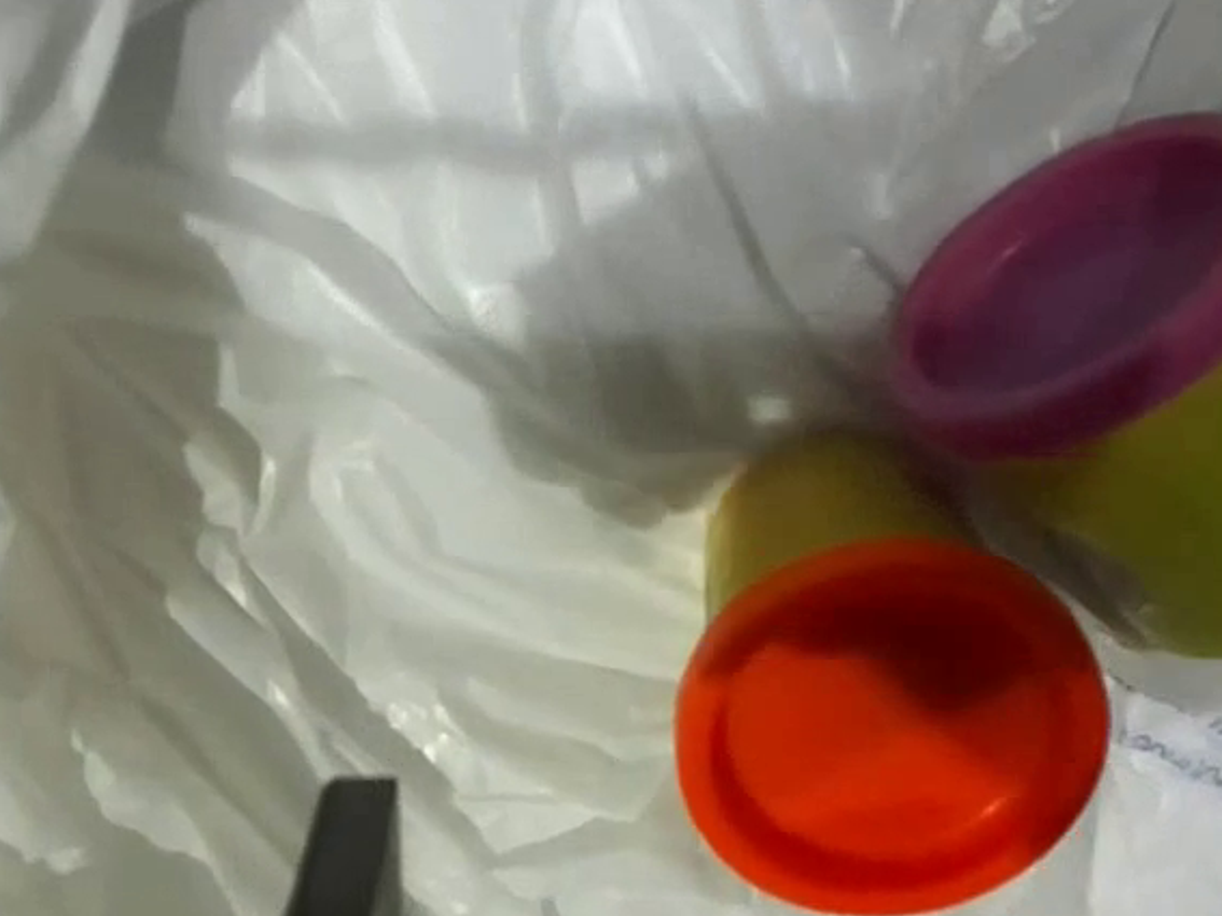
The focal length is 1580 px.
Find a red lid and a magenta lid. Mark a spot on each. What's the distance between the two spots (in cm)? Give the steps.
Red lid: pixel (893, 701), depth ~ 17.9 cm
Magenta lid: pixel (1102, 281), depth ~ 19.2 cm
Difference across the image ~ 5.8 cm
Depth difference = 19.2 - 17.9 = 1.3 cm
Total distance = sqrt(difference across the image**2 + depth difference**2) = sqrt(5.8**2 + 1.3**2) = 5.9 cm
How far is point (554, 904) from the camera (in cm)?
26.3
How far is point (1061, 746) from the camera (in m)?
0.178
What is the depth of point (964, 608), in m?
0.173
